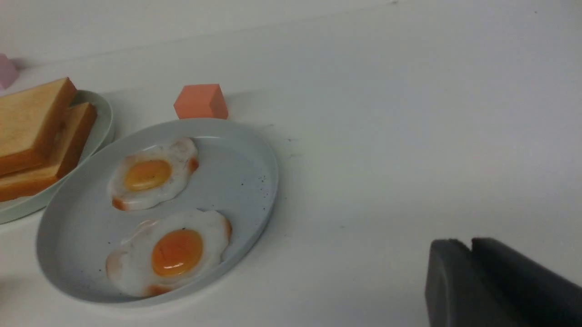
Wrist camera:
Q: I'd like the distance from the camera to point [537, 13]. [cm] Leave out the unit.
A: 46.5
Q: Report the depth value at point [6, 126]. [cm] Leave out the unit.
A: 38.0
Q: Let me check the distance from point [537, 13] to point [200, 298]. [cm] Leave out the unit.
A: 46.5
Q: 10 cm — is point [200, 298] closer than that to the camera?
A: no
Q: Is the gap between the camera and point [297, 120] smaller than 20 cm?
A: no
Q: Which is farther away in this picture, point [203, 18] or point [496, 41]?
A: point [203, 18]
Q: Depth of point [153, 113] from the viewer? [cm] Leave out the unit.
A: 44.3
